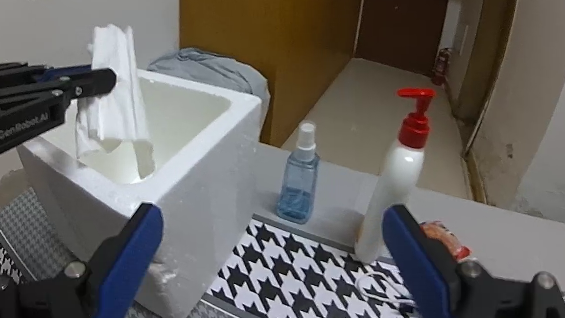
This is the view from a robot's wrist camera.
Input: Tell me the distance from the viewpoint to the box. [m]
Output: roughly 0.233 m
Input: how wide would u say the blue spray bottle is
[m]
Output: roughly 0.038 m
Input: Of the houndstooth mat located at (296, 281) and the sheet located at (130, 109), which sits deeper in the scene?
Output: the houndstooth mat
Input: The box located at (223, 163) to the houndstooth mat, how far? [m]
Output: roughly 0.157 m
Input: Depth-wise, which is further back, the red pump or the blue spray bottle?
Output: the blue spray bottle
